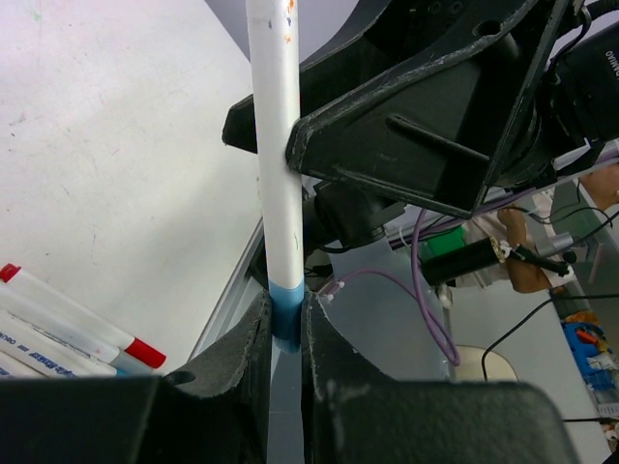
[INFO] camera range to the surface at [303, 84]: 14.3 cm
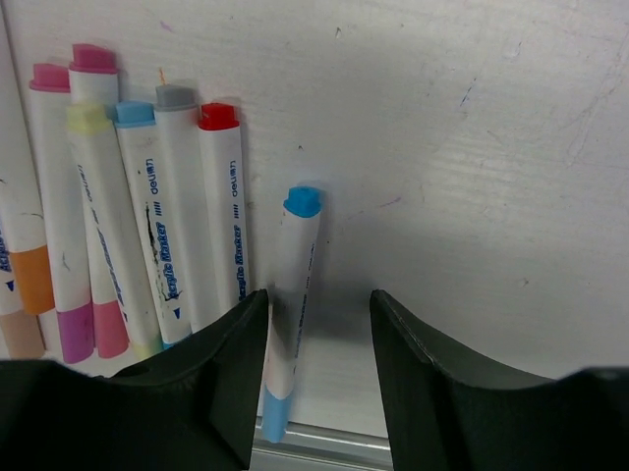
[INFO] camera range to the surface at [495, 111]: 11.7 cm
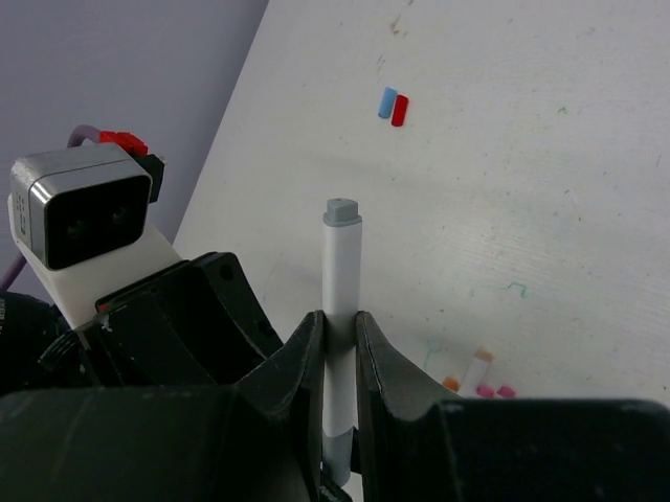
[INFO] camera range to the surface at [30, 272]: 59.1 cm
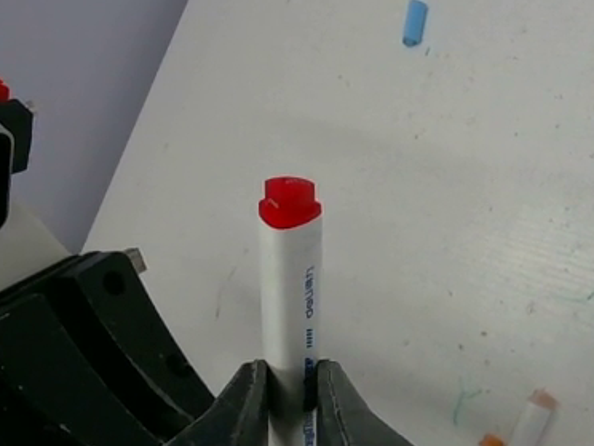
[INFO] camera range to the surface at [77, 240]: 74.4 cm
